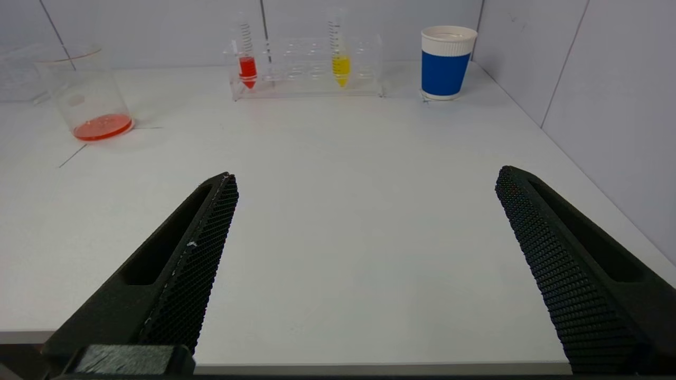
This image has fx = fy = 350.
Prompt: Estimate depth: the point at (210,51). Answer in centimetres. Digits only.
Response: 67.2

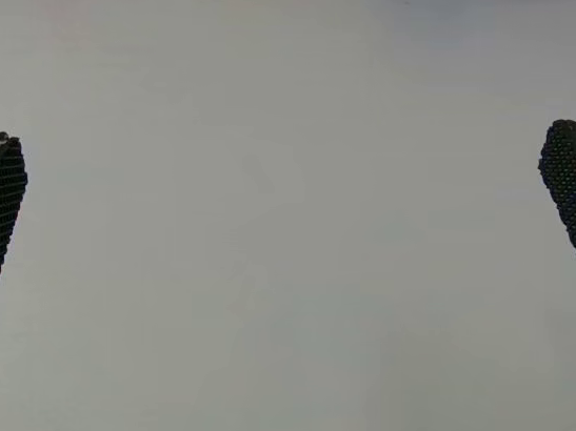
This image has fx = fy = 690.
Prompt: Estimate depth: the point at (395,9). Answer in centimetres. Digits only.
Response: 49.7

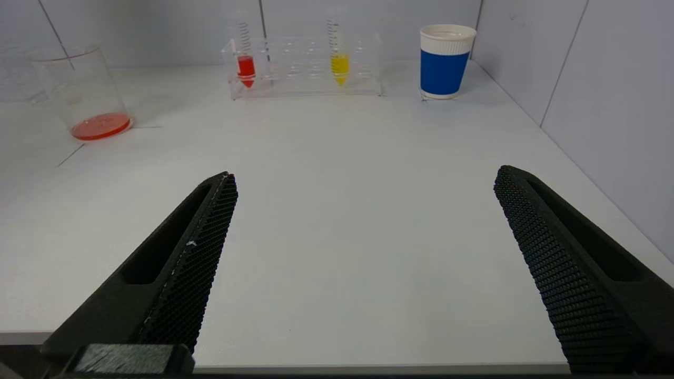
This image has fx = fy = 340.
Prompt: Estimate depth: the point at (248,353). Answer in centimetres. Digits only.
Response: 22.3

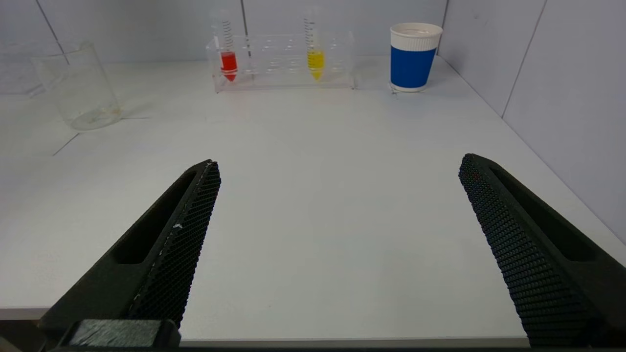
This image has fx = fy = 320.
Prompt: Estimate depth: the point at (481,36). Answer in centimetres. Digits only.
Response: 49.8

